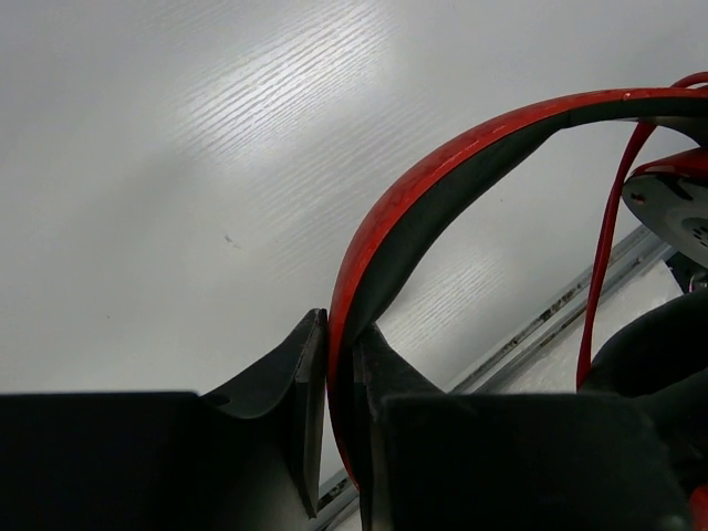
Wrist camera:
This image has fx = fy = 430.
how much farther the spot at column 689, row 281 is than the spot at column 287, row 52 (metres): 0.08
camera depth of the spot at column 156, row 284 (metres): 0.29
the spot at column 164, row 194 depth (metres): 0.29
distance the spot at column 164, row 194 to the spot at column 287, row 52 (metres): 0.13
the spot at column 59, row 226 depth estimate (metres): 0.28
depth of the spot at column 56, row 269 (metres): 0.28
estimated depth of the spot at column 513, row 262 (metres): 0.35
